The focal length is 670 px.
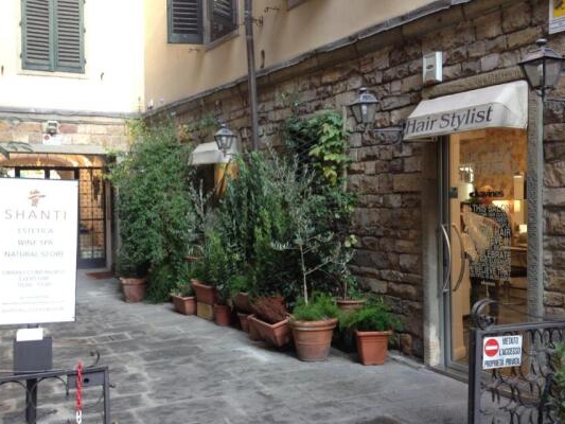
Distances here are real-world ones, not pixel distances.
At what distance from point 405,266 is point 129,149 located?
7394 mm

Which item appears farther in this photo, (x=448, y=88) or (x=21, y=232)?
(x=448, y=88)

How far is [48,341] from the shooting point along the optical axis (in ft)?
12.1

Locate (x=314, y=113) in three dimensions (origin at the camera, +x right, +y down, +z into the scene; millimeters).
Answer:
(362, -1114, 7568)

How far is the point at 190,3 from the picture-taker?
408 inches

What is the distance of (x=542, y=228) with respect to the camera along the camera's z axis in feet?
16.0

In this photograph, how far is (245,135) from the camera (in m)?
9.36

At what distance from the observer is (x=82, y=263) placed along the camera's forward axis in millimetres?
14959

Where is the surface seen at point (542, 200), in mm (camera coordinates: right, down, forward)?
(1910, -82, 4857)

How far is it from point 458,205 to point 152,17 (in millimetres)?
8165

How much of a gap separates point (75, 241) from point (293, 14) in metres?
5.09

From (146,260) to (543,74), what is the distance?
286 inches

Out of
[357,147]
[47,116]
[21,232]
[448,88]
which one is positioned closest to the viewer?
[21,232]

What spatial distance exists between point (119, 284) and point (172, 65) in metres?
4.12

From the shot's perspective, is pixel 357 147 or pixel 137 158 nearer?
pixel 357 147

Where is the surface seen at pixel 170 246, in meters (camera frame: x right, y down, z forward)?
(-1.68, 0.52, 10.02)

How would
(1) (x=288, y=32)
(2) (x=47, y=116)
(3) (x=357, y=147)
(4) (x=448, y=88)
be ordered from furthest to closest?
(2) (x=47, y=116) → (1) (x=288, y=32) → (3) (x=357, y=147) → (4) (x=448, y=88)

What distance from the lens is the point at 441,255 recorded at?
605 centimetres

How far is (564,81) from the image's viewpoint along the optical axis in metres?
4.69

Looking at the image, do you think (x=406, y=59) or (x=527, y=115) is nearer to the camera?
(x=527, y=115)

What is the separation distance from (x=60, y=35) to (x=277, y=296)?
7854 millimetres

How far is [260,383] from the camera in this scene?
5.57 meters

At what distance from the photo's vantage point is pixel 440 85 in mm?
5804
